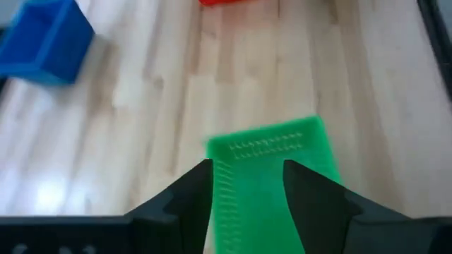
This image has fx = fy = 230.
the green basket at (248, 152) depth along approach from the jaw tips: 13 cm.
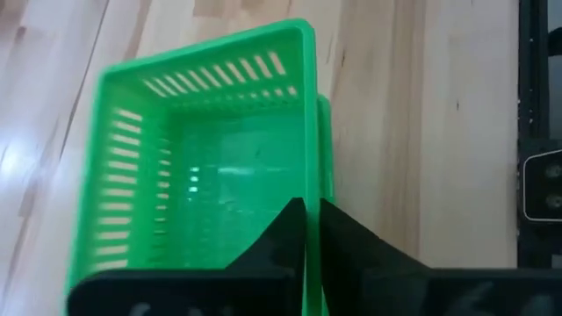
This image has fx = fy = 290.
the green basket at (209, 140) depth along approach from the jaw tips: 7 cm.
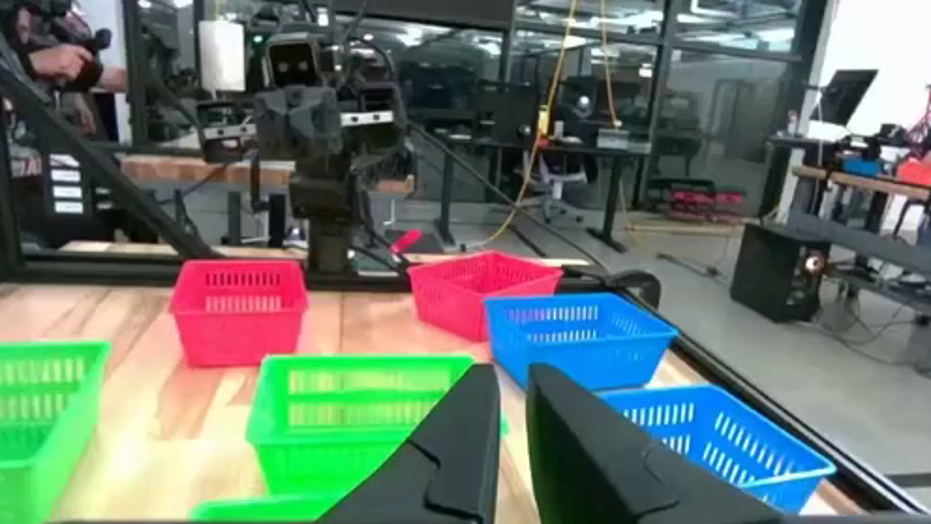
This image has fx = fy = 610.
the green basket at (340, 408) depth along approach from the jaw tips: 29 cm.
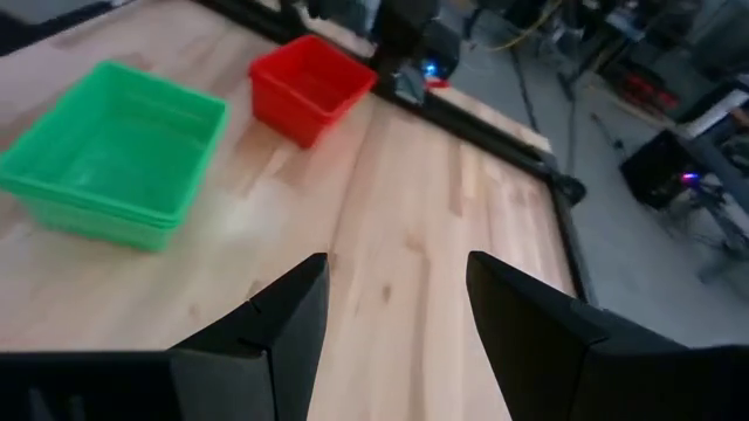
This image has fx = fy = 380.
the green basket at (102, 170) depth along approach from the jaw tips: 24 cm.
